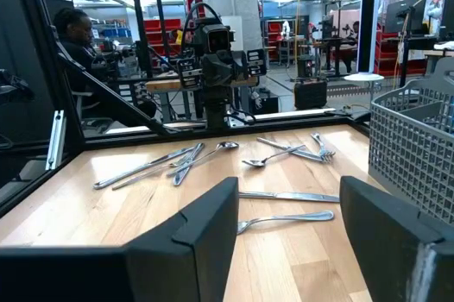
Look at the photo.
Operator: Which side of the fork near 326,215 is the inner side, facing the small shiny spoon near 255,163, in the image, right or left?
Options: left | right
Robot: left
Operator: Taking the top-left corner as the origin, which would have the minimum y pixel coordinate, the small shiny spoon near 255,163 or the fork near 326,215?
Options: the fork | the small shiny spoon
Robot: the small shiny spoon
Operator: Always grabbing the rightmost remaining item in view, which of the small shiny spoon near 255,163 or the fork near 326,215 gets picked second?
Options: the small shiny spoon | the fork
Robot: the small shiny spoon
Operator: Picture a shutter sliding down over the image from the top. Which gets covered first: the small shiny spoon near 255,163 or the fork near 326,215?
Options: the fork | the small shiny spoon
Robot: the small shiny spoon
